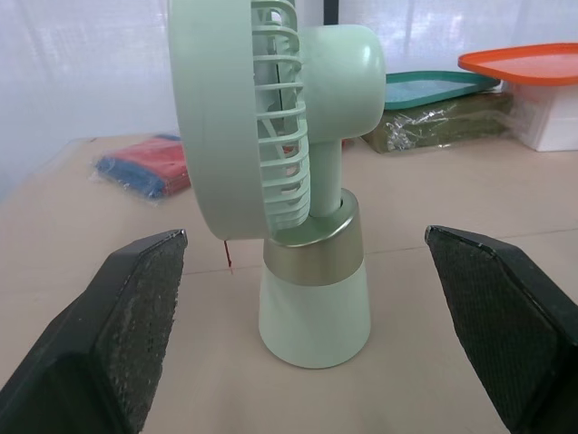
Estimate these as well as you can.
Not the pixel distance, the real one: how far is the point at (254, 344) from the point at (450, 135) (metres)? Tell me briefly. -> The Euclidean distance from the point at (254, 344) to the point at (450, 135) measures 0.419 m.
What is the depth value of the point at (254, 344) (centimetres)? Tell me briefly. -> The point at (254, 344) lies at roughly 24.9 cm from the camera.
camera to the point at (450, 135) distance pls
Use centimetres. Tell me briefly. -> Measured from the camera, the point at (450, 135) is 51.0 cm away.
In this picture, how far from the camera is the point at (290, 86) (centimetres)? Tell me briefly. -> From the viewpoint of this photo, the point at (290, 86) is 11.6 cm away.
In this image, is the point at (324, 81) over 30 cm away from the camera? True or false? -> False.
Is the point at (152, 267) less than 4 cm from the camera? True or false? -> False.
